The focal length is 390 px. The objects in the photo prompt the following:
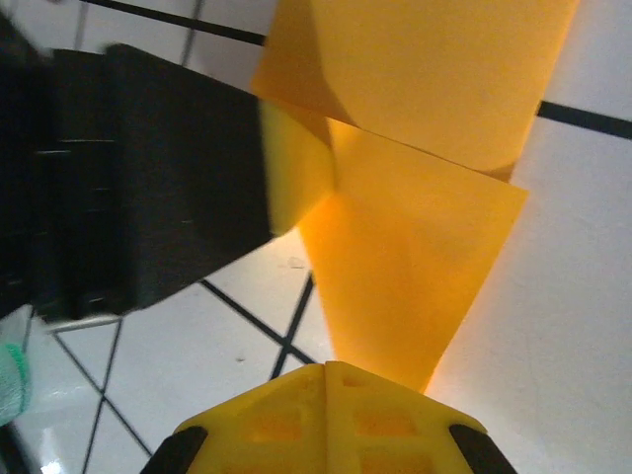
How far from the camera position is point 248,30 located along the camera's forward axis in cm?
15.0

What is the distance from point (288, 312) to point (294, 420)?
0.246 feet

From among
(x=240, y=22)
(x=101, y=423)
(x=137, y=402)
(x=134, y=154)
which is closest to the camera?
(x=134, y=154)

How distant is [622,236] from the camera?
0.292ft

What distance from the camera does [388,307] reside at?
12.1 cm

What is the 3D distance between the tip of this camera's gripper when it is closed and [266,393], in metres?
0.022

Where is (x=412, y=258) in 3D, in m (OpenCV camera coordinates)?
(0.029, 0.005, 0.117)

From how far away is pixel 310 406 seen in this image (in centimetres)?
6.9

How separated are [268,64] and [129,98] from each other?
76 millimetres

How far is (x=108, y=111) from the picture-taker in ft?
0.278

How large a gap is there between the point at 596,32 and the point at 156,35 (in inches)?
6.89

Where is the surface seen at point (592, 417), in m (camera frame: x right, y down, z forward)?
(0.067, 0.042, 0.093)

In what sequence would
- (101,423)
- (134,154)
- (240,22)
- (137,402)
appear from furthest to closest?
(101,423), (137,402), (240,22), (134,154)

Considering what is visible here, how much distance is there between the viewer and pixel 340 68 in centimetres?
12.8

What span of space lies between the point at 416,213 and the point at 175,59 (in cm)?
13.3

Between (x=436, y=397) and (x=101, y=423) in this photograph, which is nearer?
(x=436, y=397)

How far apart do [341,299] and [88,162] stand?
0.272 feet

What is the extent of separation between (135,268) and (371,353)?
7.6 centimetres

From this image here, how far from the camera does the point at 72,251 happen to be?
0.287 ft

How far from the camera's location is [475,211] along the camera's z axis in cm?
10.6

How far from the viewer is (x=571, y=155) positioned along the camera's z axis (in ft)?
0.308

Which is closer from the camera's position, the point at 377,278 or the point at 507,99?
the point at 507,99

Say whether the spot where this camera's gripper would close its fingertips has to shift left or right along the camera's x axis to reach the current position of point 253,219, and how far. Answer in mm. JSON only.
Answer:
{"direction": "left", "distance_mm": 17}

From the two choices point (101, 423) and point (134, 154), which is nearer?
point (134, 154)

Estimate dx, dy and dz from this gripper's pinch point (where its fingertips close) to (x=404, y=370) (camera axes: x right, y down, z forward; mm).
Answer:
(25, 5, 26)

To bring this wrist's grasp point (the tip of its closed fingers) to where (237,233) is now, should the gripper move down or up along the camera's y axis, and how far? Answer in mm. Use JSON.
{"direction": "up", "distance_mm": 36}

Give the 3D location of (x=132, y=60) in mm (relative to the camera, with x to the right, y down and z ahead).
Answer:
(-39, -38, 82)
